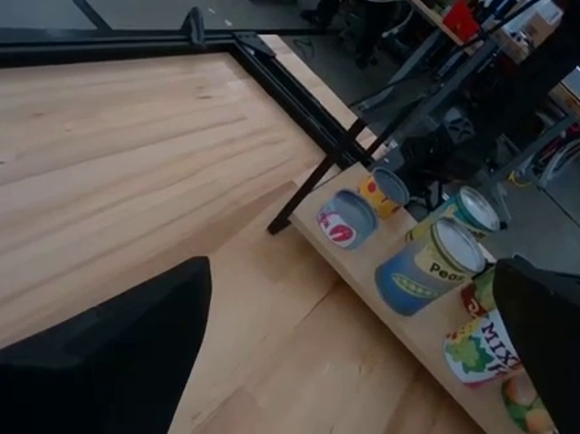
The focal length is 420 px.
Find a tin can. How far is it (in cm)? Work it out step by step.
Position in the image: (384, 190)
Opposite edges: (370, 174), (398, 209)
Apparent size = √((398 − 370)² + (209 − 174)²) = 45 px
Actual size ≈ 5.9 cm
Distance from the camera = focal length × actual size / apparent size = 420 × 5.9 / 45 = 55.1 cm
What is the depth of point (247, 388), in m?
0.355
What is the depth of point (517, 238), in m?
3.144
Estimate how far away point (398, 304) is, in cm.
44.8
